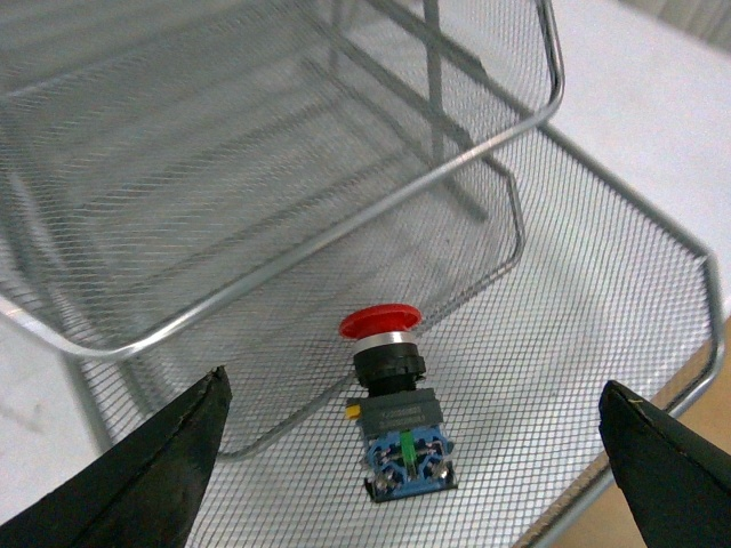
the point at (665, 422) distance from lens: 8.4 cm
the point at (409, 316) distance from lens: 21.9 cm
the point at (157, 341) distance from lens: 16.1 cm
